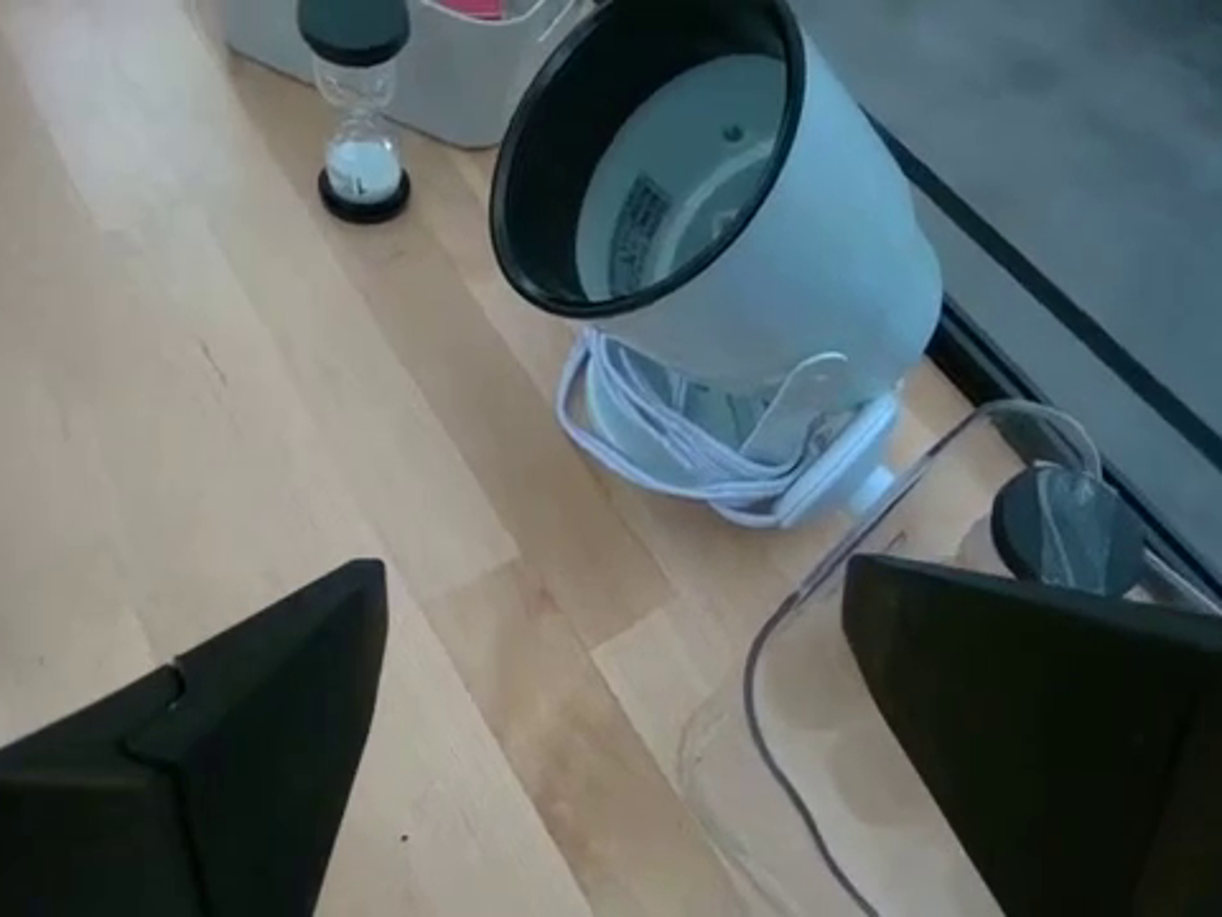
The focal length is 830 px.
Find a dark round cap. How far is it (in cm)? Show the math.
Location: (1065, 526)
Opposite edges: (994, 514), (1141, 542)
Size in the image = √((1141 − 994)² + (542 − 514)²) = 150 px
Real size ≈ 4.6 cm
Depth = focal length × real size / size in the image = 830 × 4.6 / 150 = 25.5 cm
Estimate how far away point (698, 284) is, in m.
0.219
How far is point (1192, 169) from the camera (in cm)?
201.5
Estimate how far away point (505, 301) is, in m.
0.407
